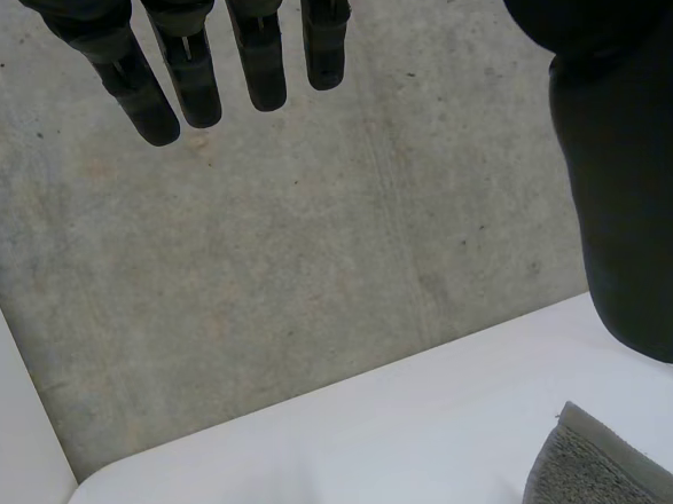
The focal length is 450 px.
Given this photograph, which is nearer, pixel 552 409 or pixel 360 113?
pixel 552 409

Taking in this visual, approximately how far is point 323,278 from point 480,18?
0.463 m

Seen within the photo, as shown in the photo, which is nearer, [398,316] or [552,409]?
[552,409]

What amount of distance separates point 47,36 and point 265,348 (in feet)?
1.676

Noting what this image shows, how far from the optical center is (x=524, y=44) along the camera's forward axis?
0.702 m

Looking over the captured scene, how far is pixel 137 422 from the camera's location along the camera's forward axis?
2.157 ft

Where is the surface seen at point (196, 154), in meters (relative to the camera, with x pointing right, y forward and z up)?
(-0.195, 0.627, 0.137)

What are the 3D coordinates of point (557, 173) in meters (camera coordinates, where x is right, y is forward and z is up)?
(0.367, 0.741, 0.130)

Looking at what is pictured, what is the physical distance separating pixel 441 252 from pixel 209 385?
413 mm

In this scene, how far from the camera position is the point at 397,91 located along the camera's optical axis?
671 millimetres

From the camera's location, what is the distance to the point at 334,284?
2.265 feet

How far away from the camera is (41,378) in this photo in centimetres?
62.4

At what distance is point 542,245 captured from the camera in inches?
29.68

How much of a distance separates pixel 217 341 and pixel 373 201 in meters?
0.314

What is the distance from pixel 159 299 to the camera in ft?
2.108

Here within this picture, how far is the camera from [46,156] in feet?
1.944

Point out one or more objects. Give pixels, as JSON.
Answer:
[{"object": "towel", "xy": [605, 487]}]

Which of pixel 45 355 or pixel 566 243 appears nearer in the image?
pixel 45 355
